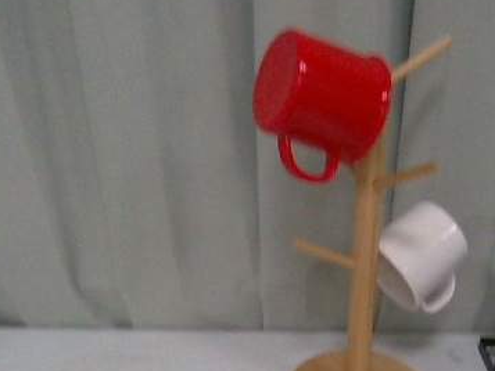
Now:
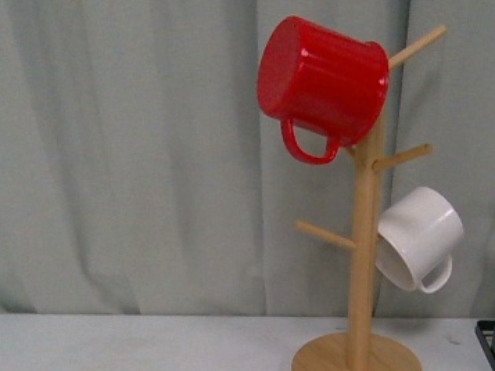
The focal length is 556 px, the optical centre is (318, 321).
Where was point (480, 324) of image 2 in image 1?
[483, 341]
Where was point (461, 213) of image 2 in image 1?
[464, 229]
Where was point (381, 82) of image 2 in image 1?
[384, 97]
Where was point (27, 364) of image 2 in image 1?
out of view
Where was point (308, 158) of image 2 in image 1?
[306, 176]
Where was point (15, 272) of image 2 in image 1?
[4, 286]
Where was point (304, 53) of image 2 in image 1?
[302, 68]
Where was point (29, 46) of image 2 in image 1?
[15, 55]
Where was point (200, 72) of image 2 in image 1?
[194, 83]
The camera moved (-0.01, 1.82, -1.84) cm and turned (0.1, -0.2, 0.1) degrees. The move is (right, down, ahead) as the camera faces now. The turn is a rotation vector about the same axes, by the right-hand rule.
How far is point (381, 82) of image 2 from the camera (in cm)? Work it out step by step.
Same point in image 1: (384, 97)
Lens distortion: small
Corrected for the turn = (384, 97) rotated by (-0.1, 0.2, -0.1) degrees = (386, 98)
Parallax in y = 98 - 82 = 16 px
Pixels from centre = 98 - 321 = -223 px
Depth = (focal length * move down - pixels from centre * move ahead) / parallax = (556 * 1.82 - (-223) * (-1.84)) / 16 = (1011.92 - 410.32) / 16 = 601.6 / 16 = 37.6 cm
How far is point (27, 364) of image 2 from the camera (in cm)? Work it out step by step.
Same point in image 1: out of view, so can't triangulate
Depth ≈ 55.6 cm
